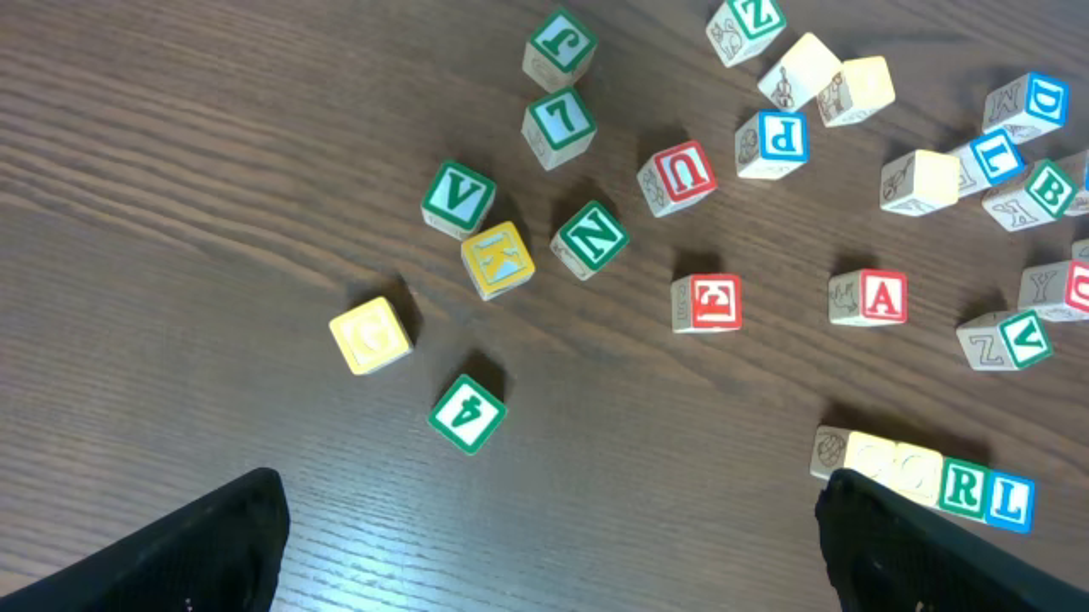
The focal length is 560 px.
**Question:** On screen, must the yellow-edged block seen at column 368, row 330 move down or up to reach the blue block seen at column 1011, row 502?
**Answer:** down

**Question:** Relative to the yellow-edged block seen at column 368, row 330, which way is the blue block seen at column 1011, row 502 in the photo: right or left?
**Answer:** right

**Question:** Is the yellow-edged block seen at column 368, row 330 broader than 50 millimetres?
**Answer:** no

